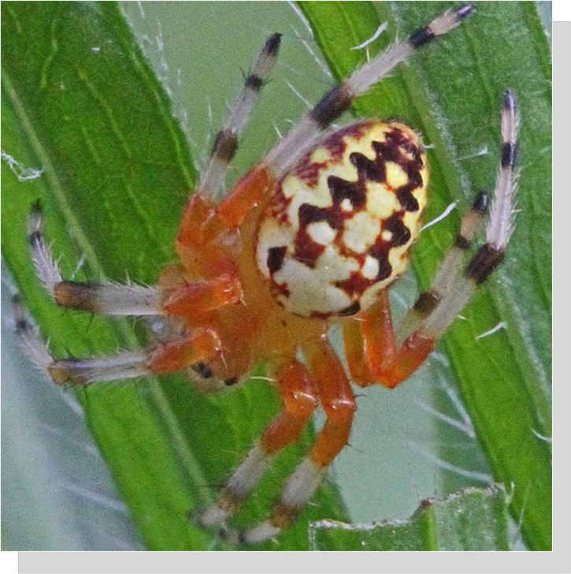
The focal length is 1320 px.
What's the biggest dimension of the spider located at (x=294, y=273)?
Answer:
about 2.4 cm
